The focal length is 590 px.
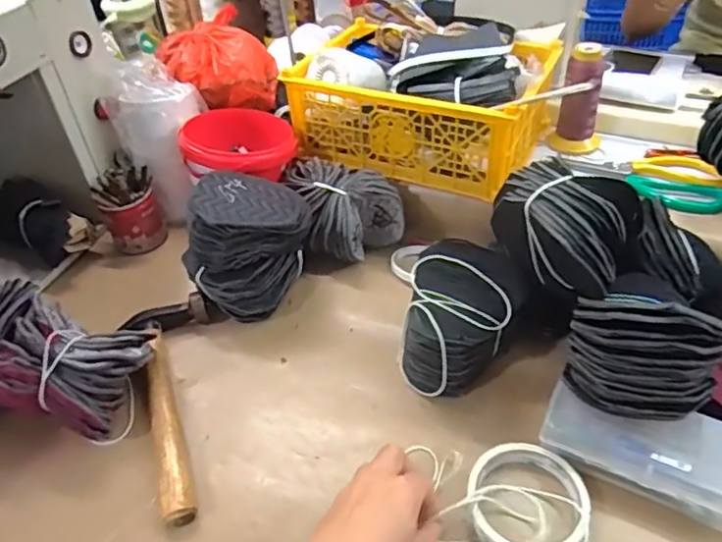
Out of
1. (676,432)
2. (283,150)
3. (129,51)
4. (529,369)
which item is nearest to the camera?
(676,432)

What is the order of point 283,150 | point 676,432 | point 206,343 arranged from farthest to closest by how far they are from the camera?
point 283,150 > point 206,343 > point 676,432

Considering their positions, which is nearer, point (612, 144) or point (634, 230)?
point (634, 230)

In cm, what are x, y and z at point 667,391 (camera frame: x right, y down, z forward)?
(22.6, 8.9, 43.8)

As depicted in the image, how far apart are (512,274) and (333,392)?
202 mm

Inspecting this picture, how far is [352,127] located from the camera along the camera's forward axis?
68.1cm

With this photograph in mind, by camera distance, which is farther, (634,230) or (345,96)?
(345,96)

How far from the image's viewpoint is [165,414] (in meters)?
0.533

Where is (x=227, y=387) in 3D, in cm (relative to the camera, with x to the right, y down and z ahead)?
(-13.1, 11.3, 58.0)

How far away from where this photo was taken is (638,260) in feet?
1.664

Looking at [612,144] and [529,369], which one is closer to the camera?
[529,369]

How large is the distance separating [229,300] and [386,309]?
0.541 ft

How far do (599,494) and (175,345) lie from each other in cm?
42.0

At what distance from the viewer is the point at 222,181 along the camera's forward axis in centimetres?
60.1

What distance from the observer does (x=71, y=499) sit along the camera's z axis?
0.491 metres

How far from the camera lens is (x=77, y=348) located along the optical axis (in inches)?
19.88

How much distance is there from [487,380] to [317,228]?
9.68 inches

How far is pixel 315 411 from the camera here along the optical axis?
555 mm

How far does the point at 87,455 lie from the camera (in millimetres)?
521

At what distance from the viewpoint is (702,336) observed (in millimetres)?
413

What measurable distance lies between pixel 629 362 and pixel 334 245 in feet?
1.080

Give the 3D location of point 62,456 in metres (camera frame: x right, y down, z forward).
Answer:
(-0.262, 0.162, 0.521)

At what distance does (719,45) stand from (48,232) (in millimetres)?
1077
